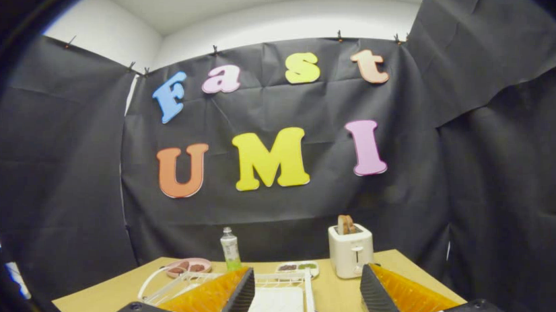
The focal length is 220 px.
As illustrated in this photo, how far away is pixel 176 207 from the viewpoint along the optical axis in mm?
1011

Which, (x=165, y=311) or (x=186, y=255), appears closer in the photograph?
(x=165, y=311)

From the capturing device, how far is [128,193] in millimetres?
1040

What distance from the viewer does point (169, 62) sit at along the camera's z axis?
1339 millimetres

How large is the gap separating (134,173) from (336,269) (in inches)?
46.84

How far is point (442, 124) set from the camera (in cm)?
85.6

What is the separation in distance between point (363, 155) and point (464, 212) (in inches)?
23.26

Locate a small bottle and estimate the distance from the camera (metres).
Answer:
(230, 247), 0.685 metres

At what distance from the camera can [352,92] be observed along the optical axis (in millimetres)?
1065

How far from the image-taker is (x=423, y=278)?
40.7 cm

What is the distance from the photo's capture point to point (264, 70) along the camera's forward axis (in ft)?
3.859

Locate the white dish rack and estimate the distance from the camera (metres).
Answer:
(283, 304), 0.419 metres

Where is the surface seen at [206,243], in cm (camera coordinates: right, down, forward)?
(-37.1, 47.4, 95.1)

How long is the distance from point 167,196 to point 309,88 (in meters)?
0.993

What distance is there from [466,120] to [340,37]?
3.223 feet

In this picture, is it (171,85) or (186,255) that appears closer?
(186,255)

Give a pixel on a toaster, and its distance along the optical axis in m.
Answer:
(351, 250), 0.555 m

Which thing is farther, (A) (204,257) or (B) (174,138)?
(B) (174,138)

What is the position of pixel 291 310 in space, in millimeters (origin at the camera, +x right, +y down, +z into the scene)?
(17, 413, 385)

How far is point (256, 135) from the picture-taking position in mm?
1069
